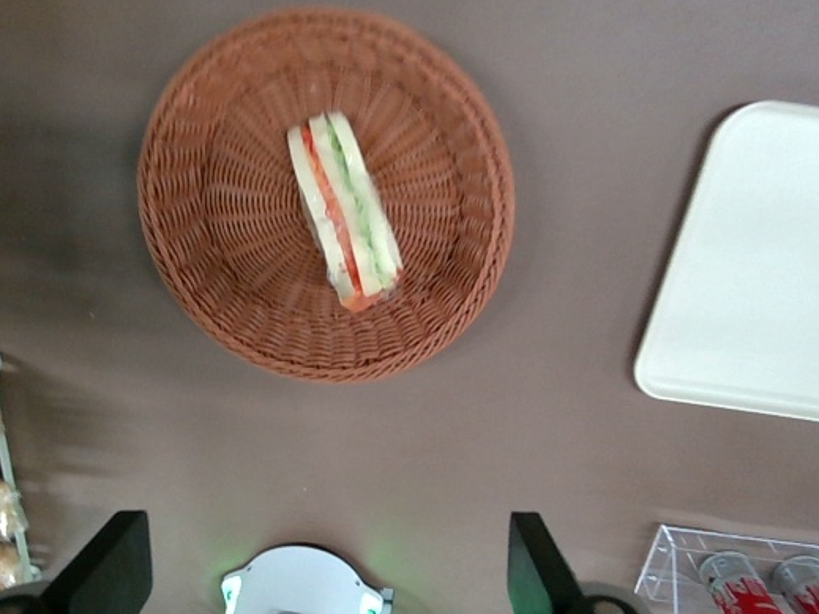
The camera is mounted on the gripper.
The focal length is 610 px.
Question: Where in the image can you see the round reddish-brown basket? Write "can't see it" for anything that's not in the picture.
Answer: (218, 286)

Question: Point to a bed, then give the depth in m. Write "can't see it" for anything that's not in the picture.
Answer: can't see it

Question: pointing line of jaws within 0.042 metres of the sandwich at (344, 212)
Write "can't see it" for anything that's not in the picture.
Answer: No

